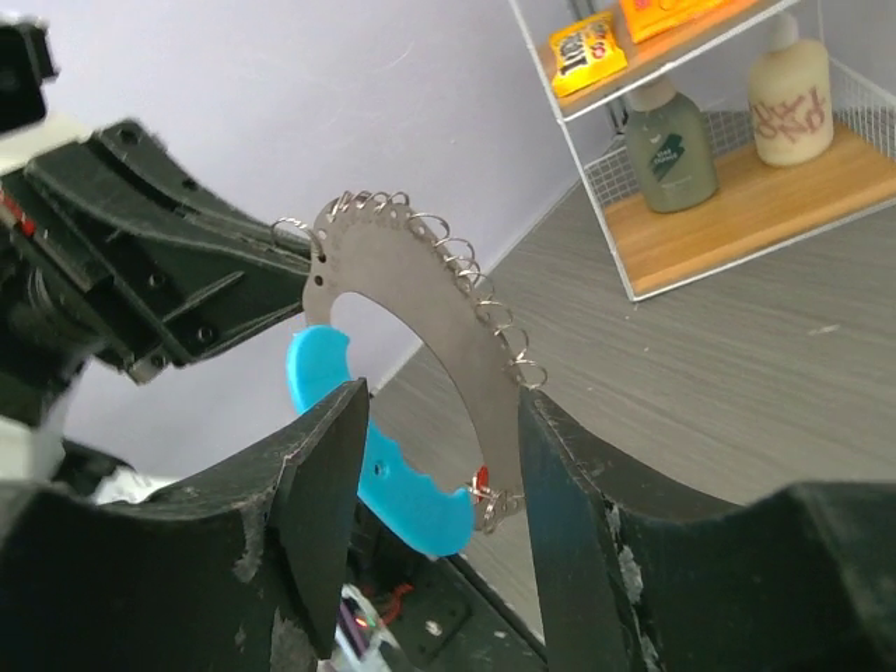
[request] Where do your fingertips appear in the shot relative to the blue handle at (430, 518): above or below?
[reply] above
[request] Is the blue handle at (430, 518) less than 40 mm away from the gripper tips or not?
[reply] no
